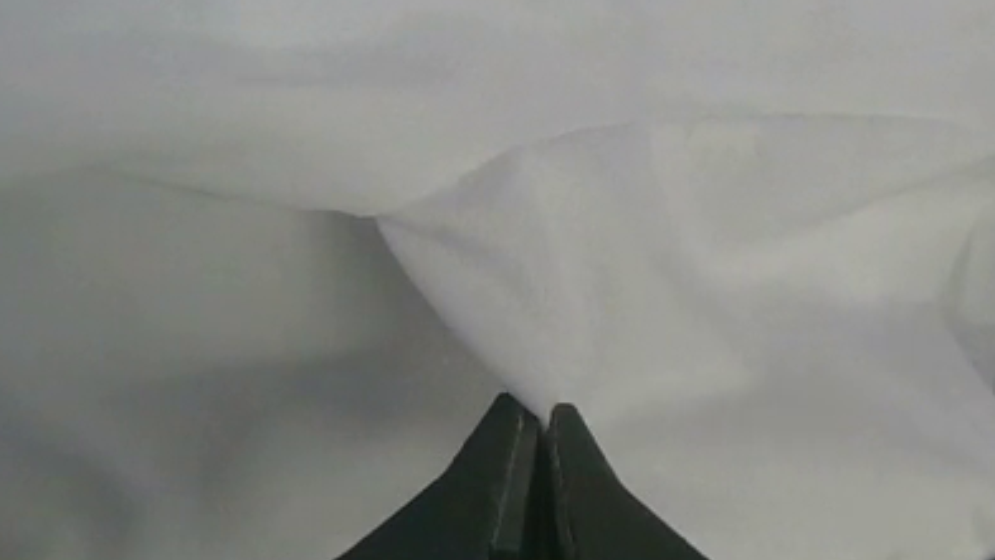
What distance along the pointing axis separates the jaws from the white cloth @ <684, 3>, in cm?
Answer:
approx. 7.8 cm
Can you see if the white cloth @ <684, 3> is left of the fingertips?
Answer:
no
